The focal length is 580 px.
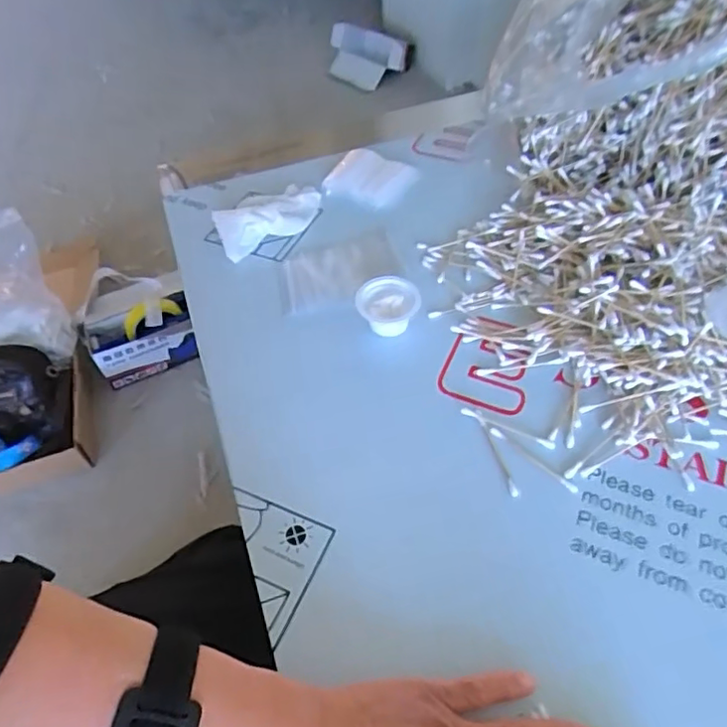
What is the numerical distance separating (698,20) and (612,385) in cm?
29.4

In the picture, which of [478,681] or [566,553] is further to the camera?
[566,553]

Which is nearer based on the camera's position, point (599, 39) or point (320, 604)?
point (320, 604)

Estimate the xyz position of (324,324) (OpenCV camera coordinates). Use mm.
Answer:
(-34, -34, 501)

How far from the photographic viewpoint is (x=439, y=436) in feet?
1.422

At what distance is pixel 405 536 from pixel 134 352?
75.9 cm

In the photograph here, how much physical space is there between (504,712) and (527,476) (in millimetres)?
152

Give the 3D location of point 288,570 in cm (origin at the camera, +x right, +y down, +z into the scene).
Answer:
(-5.0, 13.7, 38.2)

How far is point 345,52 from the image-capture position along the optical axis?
5.706 feet

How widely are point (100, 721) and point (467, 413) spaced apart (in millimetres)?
299

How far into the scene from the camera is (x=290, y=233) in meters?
0.584

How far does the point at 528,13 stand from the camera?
1.915 feet

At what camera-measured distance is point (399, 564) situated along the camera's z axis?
15.21 inches

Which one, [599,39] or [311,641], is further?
[599,39]

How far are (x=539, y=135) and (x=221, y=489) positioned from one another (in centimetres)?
69.1

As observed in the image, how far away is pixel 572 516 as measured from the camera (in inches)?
15.55

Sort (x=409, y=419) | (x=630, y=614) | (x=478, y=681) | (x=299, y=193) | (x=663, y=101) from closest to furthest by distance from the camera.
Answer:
(x=478, y=681) < (x=630, y=614) < (x=409, y=419) < (x=663, y=101) < (x=299, y=193)

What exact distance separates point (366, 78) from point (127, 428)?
1.251 m

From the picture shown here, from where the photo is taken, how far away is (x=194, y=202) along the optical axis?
2.076ft

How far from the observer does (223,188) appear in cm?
64.7

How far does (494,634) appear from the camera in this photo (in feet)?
1.177

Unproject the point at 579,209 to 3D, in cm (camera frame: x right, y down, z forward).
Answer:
(19.5, -13.9, 52.2)

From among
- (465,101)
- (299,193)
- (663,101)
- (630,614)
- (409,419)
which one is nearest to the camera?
(630,614)
